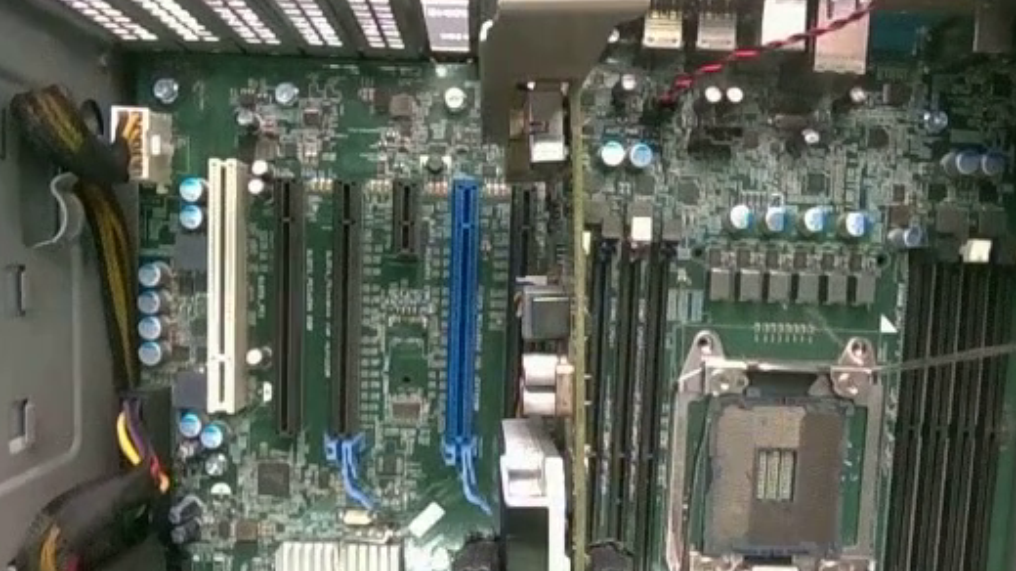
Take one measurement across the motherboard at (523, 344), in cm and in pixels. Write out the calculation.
True span: about 30.9 cm
Opposite edges: (141, 347), (1009, 342)
Span in pixels = sqrt((1009 - 141)^2 + (347 - 342)^2) = 868 px
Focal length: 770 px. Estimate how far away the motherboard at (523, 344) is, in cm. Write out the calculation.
Distance from the camera = focal length * true span / span in pixels = 770 * 30.9 / 868 = 27.4 cm
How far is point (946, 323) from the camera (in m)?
0.274
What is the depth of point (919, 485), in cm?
28.3
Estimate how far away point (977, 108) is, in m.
0.272
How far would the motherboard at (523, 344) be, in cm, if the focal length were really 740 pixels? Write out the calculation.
Distance from the camera = focal length * true span / span in pixels = 740 * 30.9 / 868 = 26.3 cm
